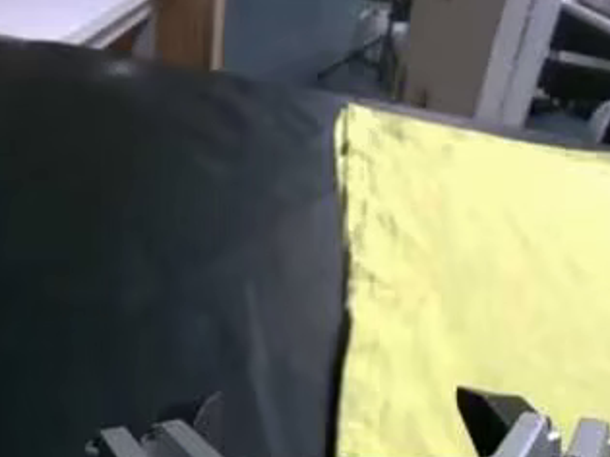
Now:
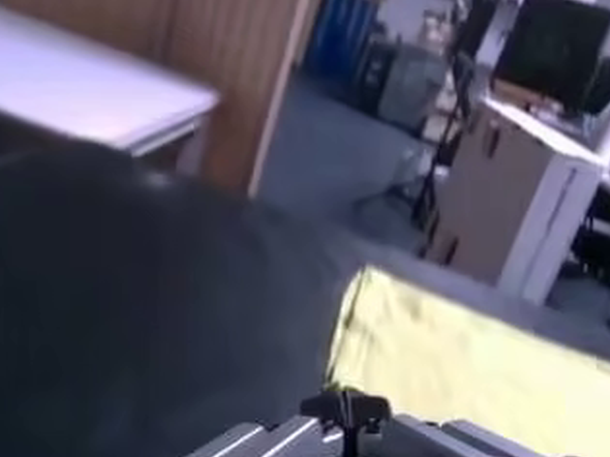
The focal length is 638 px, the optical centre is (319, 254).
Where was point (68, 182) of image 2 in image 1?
[34, 84]
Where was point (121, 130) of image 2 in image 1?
[71, 28]
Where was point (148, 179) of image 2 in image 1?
[110, 68]
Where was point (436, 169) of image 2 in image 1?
[394, 26]
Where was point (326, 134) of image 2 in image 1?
[276, 9]
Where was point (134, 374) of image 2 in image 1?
[147, 243]
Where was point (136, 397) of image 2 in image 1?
[154, 262]
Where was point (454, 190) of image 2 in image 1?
[416, 40]
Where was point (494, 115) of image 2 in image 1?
out of view
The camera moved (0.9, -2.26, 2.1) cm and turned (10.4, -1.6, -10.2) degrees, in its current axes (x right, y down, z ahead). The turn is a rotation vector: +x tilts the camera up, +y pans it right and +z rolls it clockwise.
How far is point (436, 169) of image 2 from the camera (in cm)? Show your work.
In image 1: (394, 26)
Lens distortion: small
With the camera's turn undone = (394, 26) rotated by (-10.4, 1.6, 10.2) degrees = (436, 166)
Disparity in y = 166 − 169 = -3 px, too small to triangulate
Depth by eye ≈ 374.8 cm
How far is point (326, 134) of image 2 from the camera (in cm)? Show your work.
In image 1: (276, 9)
Lens distortion: small
With the camera's turn undone = (276, 9) rotated by (-10.4, 1.6, 10.2) degrees = (327, 132)
Disparity in y = 132 − 134 = -2 px, too small to triangulate
Depth by eye ≈ 479.9 cm
